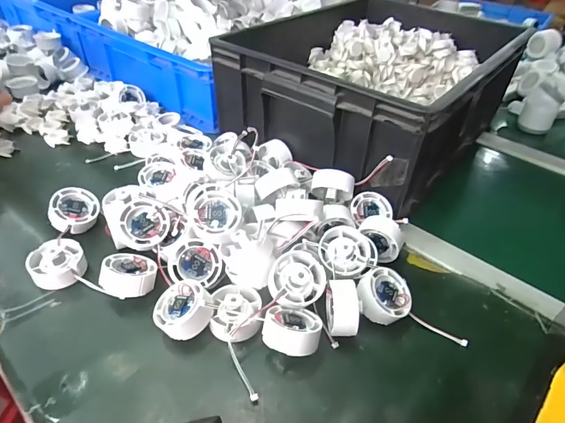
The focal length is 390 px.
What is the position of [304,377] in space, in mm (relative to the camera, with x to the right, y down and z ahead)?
(20, 154, 359)

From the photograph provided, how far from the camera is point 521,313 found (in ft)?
1.348

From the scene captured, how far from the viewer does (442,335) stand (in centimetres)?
38.9

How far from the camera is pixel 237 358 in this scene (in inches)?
14.62

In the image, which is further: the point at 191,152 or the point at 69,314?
the point at 191,152

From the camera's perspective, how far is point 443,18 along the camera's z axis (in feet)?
2.532

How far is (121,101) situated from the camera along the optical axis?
701mm

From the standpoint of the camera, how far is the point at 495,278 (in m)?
0.455

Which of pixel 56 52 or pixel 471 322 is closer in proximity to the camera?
pixel 471 322

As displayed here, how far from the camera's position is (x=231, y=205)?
0.427 m

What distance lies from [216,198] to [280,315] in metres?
0.147

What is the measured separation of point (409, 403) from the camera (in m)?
0.339

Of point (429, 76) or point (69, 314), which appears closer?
point (69, 314)

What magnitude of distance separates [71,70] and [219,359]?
0.745 m

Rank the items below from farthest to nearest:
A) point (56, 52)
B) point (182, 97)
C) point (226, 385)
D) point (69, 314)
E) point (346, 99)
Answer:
point (56, 52) → point (182, 97) → point (346, 99) → point (69, 314) → point (226, 385)

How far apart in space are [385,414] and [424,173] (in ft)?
1.035

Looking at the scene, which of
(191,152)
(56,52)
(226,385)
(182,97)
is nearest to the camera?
(226,385)

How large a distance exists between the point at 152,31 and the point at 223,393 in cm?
70.4

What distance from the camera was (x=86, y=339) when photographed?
0.379m

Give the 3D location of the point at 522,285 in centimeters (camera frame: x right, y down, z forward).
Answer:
(27.5, 8.5, 44.2)

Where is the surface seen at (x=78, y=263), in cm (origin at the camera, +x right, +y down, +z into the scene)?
(-22.9, 5.8, 43.6)

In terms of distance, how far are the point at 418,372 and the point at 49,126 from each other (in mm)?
681

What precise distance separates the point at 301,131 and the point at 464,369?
1.279ft
